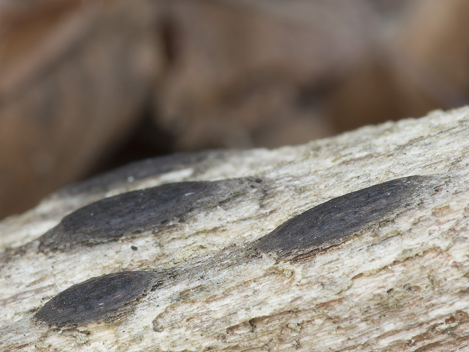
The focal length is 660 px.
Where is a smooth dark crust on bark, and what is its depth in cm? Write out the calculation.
Position in the image: (139, 212)
Edges: (38, 240), (253, 180)
Size in the image = √((253 − 38)² + (240 − 180)²) = 223 px
Physical size ≈ 1.2 cm
Depth = focal length × physical size ÷ size in the image = 660 × 1.2 ÷ 223 = 3.6 cm
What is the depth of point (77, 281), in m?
0.033
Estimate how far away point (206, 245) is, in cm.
3.3
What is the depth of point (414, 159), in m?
0.033
